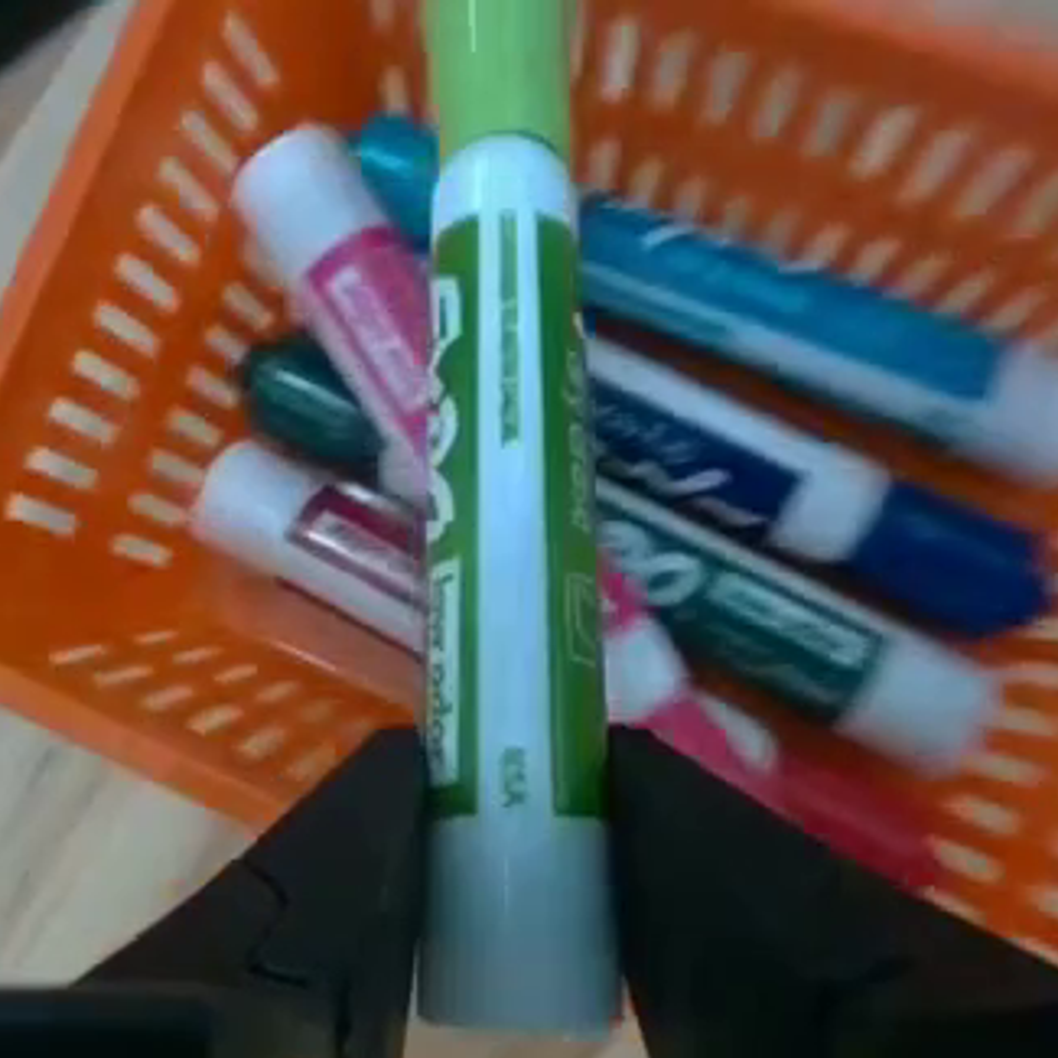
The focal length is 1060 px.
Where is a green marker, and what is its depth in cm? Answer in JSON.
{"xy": [519, 948], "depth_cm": 8.5}
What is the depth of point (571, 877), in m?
0.088
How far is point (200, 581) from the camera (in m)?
0.173
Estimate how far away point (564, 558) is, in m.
0.099
